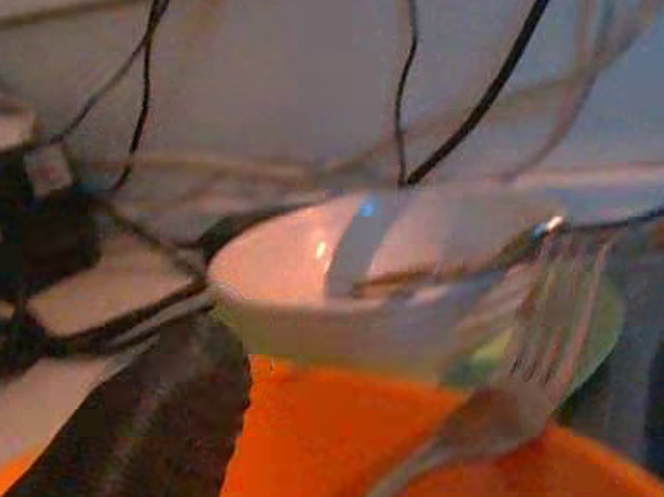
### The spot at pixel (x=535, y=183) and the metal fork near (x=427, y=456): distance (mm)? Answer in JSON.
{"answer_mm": 352}

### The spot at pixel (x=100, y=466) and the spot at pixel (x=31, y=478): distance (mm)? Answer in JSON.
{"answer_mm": 7}

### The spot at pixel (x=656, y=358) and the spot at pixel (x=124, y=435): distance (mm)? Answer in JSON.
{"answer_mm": 311}

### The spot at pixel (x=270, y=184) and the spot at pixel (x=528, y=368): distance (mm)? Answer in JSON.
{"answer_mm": 411}

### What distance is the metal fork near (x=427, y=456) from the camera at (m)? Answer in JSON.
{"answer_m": 0.162}

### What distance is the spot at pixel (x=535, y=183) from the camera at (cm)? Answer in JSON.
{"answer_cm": 48.0}

